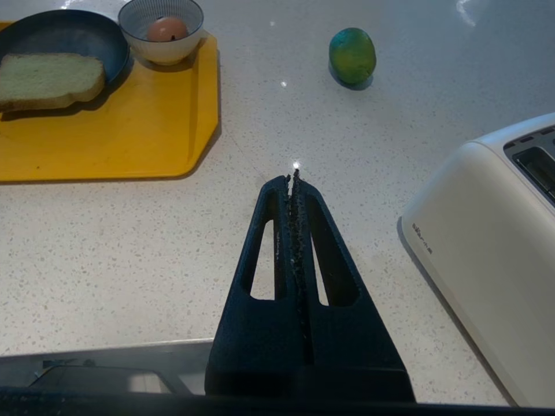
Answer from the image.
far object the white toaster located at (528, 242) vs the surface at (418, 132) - The surface at (418, 132)
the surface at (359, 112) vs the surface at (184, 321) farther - The surface at (359, 112)
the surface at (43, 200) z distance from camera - 40.8 centimetres
